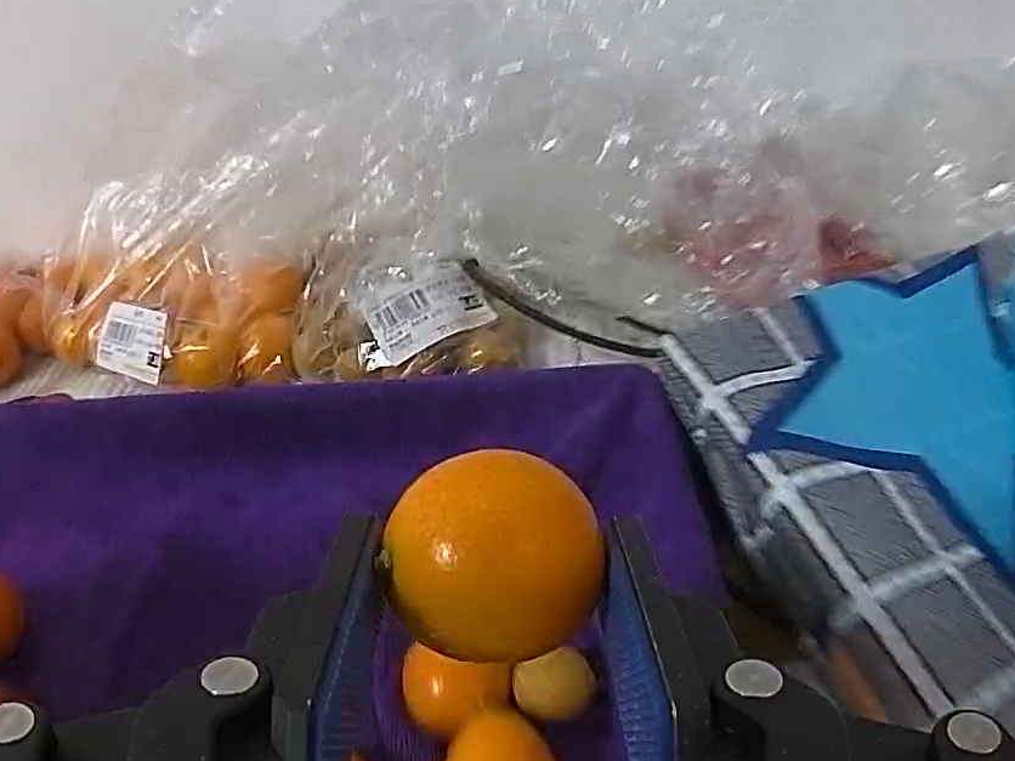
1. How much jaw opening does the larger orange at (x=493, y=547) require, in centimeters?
3.2 centimeters
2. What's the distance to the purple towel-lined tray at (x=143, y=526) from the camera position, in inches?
11.3 inches
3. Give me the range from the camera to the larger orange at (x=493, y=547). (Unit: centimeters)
10.3 centimeters
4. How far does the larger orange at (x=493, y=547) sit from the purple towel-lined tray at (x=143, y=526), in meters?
0.240 meters
